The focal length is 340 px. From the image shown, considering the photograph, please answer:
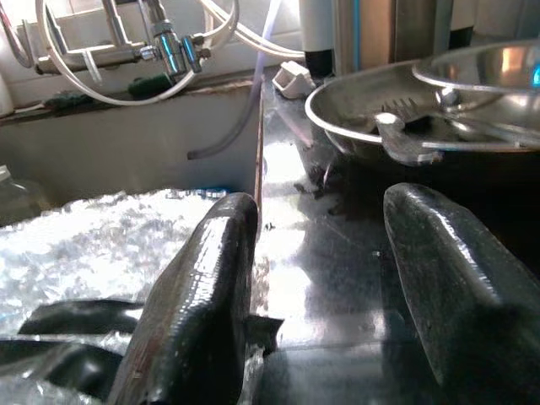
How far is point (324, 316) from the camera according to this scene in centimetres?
11.8

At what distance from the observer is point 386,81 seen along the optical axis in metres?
0.27

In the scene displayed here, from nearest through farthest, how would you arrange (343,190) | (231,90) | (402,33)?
1. (343,190)
2. (402,33)
3. (231,90)

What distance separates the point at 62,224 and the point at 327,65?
0.36 metres

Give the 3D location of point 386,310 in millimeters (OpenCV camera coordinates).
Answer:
(41, 38, 117)

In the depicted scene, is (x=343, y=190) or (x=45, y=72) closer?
(x=343, y=190)

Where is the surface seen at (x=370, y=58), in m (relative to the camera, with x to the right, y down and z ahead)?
(0.099, -0.138, 0.324)

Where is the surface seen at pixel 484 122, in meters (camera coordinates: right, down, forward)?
(0.114, -0.042, 0.176)

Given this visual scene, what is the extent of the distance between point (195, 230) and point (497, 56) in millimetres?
243

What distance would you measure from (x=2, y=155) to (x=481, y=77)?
0.67 metres

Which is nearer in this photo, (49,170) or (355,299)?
(355,299)

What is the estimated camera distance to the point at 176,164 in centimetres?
56.6

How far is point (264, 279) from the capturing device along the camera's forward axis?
0.14 m

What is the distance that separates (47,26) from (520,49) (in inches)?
22.08

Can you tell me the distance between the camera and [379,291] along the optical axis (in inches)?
4.92

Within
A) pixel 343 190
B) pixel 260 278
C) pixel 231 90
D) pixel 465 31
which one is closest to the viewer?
pixel 260 278

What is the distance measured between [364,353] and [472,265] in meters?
0.06

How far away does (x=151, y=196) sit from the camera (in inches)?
5.93

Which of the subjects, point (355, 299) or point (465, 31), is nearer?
point (355, 299)

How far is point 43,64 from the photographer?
50.0 centimetres

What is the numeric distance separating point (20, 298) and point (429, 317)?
13.1cm

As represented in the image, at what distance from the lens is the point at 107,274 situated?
124mm

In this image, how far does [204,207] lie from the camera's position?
149mm
